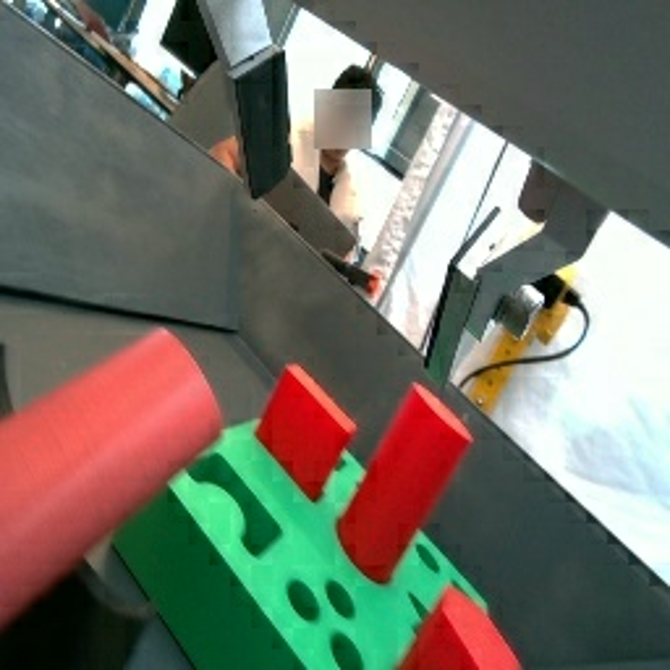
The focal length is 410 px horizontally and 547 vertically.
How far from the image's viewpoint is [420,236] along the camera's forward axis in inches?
25.74

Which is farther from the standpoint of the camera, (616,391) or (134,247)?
(616,391)

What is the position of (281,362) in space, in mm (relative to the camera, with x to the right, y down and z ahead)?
(-67, 31, 601)

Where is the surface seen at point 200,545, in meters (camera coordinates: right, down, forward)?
(-0.069, 0.086, 0.219)

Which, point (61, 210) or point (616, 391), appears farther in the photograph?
point (616, 391)

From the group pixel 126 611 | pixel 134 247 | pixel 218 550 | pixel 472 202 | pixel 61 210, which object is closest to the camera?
pixel 126 611

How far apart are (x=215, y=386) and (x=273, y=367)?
145 mm

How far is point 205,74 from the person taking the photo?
1523 mm

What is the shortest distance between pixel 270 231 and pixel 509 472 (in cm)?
42.8

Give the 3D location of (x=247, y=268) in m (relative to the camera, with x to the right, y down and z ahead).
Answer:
(-0.127, -0.079, 0.651)

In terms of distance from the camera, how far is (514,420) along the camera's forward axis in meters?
0.59

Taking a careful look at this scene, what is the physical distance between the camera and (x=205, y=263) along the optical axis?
0.58 m

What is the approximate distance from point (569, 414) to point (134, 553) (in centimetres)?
55.9

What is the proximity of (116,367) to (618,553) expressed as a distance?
52.4cm

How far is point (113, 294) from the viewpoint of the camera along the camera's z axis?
1.415 ft

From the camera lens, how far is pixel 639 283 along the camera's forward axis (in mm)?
553

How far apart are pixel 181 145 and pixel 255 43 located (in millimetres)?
488

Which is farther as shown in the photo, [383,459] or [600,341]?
[600,341]

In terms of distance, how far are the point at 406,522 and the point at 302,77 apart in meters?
3.68

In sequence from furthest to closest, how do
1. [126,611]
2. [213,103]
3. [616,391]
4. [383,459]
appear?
[213,103] > [616,391] > [383,459] > [126,611]

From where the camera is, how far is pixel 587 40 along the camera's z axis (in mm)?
52

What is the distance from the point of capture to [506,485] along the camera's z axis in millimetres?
493

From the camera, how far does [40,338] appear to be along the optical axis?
33.2 centimetres
